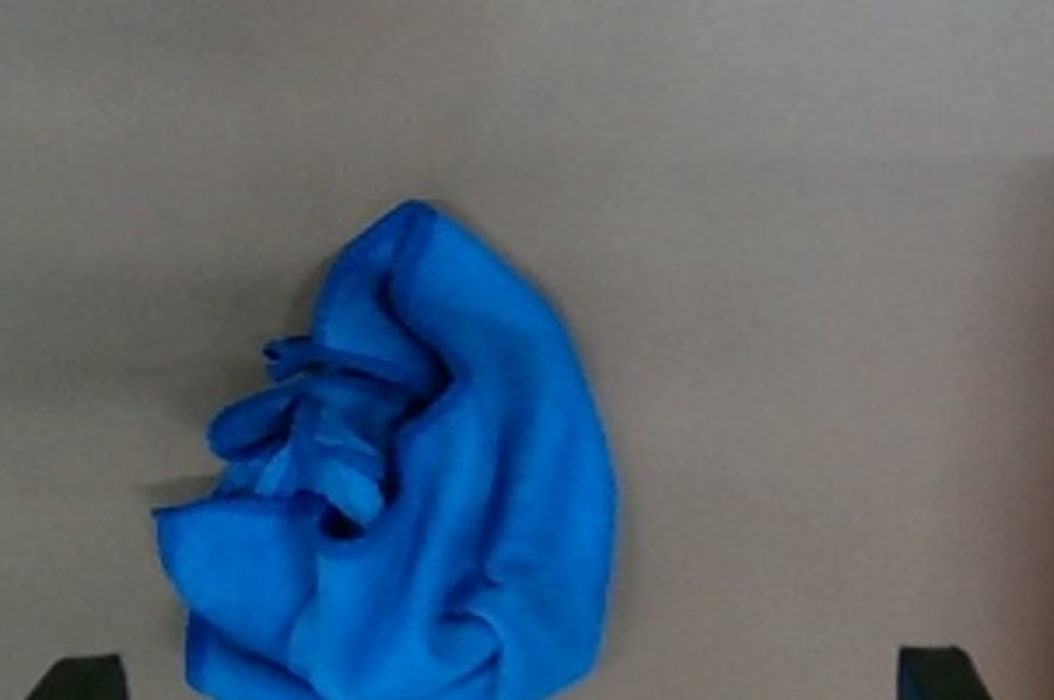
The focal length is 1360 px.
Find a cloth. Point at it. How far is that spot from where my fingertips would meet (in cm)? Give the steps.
Where the fingertips would meet: pixel (514, 680), depth: about 16.4 cm
Cloth: pixel (390, 568), depth: about 36.3 cm
Ahead = object depth - fingertip depth = 36.3 - 16.4 = 19.9 cm
Right of the fingertips: about -4.6 cm
Down from the fingertips: about 4.2 cm
Straight-line distance = sqrt(ahead^2 + right^2 + down^2) = sqrt(19.9^2 + (-4.6)^2 + 4.2^2) = 20.9 cm
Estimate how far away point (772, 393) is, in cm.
40.7
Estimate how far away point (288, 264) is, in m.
0.39
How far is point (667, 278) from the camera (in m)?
0.40
